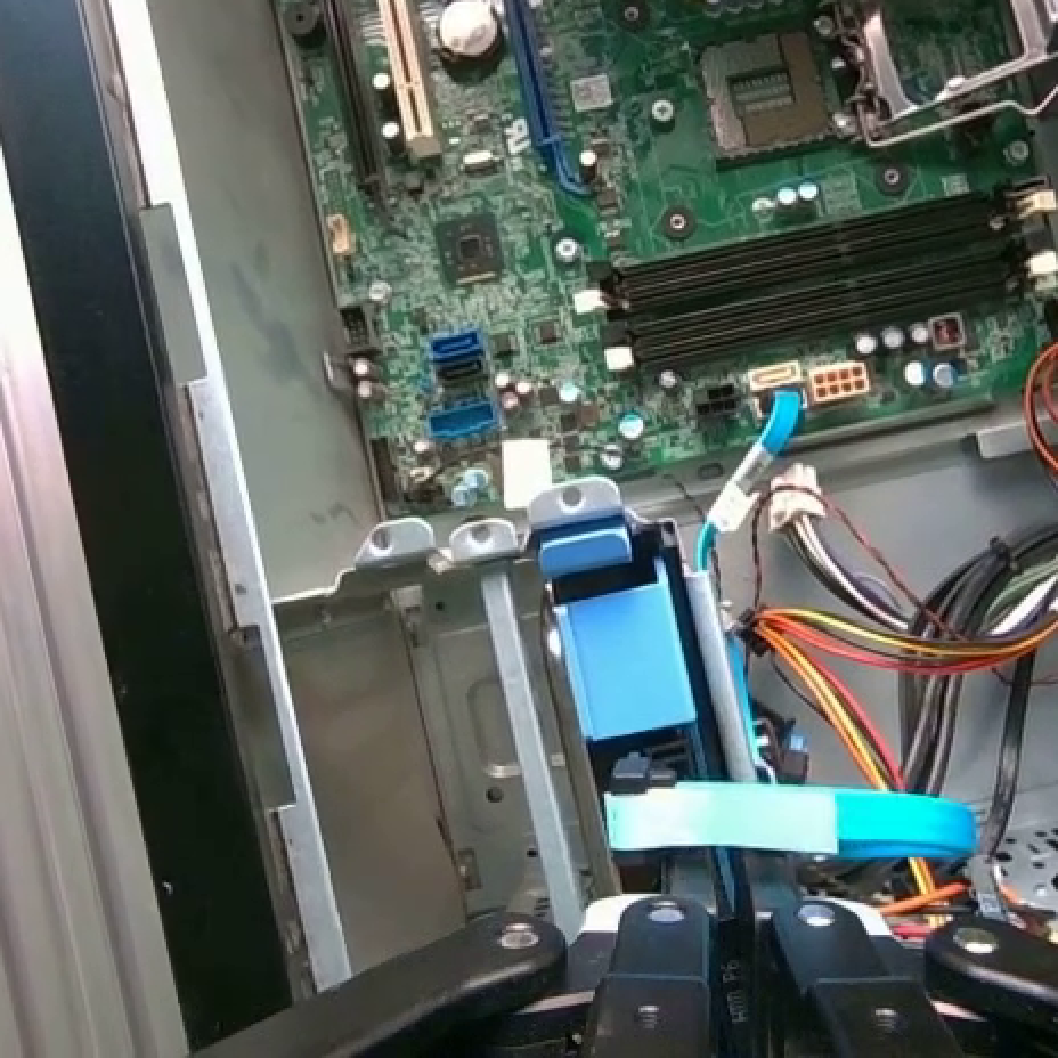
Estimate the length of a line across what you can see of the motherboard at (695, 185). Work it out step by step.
Actual size ≈ 24.5 cm
Edge pixels: (326, 246), (1028, 131)
Apparent size = √((1028 - 326)² + (246 - 131)²) = 711 px
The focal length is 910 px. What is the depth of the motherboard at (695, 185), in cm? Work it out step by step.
Distance = focal length · actual size / apparent size = 910 · 24.5 / 711 = 31.4 cm
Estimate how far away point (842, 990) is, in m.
0.09
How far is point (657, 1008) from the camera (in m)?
0.09
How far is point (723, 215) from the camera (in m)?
0.31
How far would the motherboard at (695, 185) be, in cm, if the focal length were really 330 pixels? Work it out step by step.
Distance = focal length · actual size / apparent size = 330 · 24.5 / 711 = 11.4 cm
